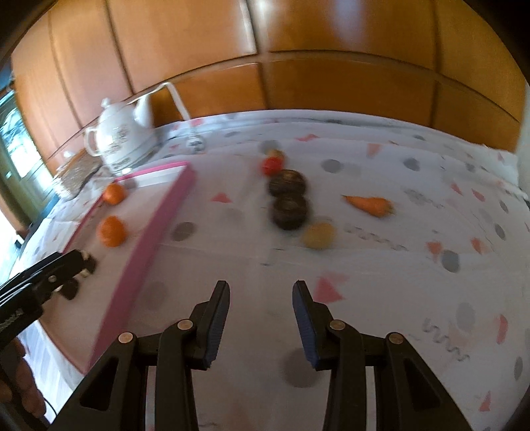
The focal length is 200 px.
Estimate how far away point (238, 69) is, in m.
0.334
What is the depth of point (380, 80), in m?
0.272
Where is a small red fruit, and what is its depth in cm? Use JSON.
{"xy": [272, 165], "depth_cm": 25.3}
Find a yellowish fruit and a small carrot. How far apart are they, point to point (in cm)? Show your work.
Yellowish fruit: pixel (318, 234), depth ≈ 17.6 cm
Small carrot: pixel (369, 205), depth ≈ 19.8 cm
Difference in the image plane ≈ 7.4 cm
Depth difference = 19.8 - 17.6 = 2.2 cm
Total distance = √(difference in the image plane² + depth difference²) = √(7.4² + 2.2²) = 7.7 cm
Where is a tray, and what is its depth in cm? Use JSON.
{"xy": [155, 218], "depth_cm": 20.5}
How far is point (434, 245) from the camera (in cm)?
16.0
